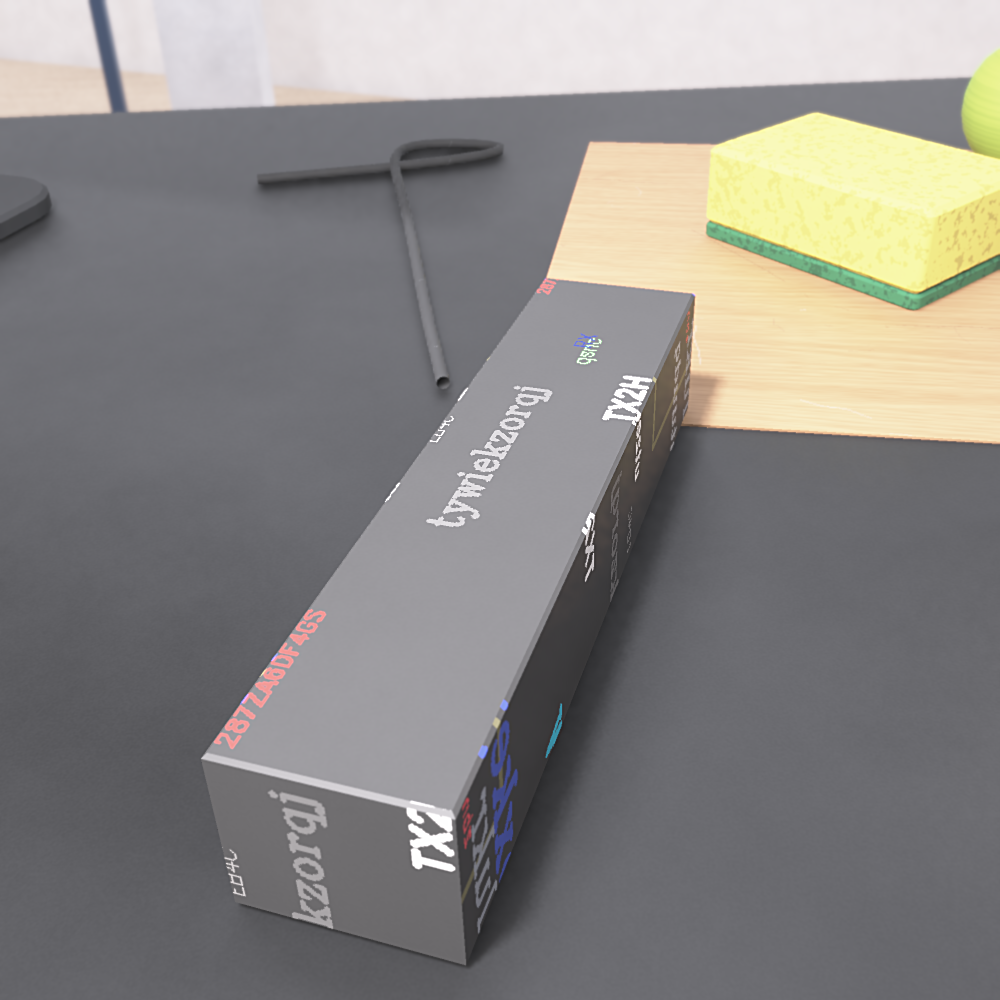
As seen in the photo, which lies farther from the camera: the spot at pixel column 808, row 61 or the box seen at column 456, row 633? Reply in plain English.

The spot at pixel column 808, row 61 is more distant.

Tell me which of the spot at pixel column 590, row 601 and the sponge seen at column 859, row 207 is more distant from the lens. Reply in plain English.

The sponge seen at column 859, row 207 is farther.

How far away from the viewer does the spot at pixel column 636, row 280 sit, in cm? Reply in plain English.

The depth is 44.3 centimeters.

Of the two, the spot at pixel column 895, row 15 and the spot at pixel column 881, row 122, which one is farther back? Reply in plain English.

The farther one is the spot at pixel column 895, row 15.

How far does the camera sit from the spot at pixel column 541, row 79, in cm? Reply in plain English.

Looks like 320.9 centimeters.

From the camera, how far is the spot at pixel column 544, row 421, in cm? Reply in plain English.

It's 28.4 centimeters away.

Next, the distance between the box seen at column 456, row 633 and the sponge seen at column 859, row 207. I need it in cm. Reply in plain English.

I'd say 26.5 centimeters.

